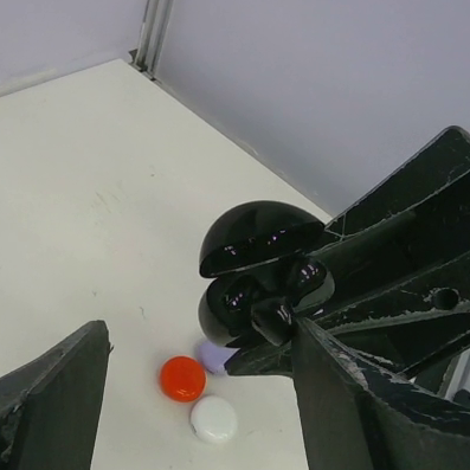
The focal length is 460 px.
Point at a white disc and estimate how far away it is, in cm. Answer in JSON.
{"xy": [212, 417], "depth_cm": 47.0}
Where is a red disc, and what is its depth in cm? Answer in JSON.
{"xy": [182, 375], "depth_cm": 48.2}
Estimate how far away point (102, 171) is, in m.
0.648
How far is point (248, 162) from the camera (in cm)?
76.4
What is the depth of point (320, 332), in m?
0.127
